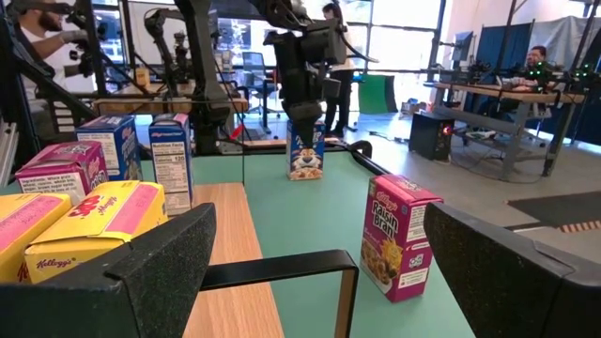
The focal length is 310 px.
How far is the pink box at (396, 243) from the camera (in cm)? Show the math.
True span ≈ 13.2 cm
Opposite edges: (387, 297), (407, 179)
Span in the image = √((407 − 387)² + (297 − 179)²) = 120 px
Depth = focal length × true span ÷ span in the image = 310 × 13.2 ÷ 120 = 34.1 cm
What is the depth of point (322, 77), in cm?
53.6
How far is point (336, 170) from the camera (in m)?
0.72
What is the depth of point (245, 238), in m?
0.34
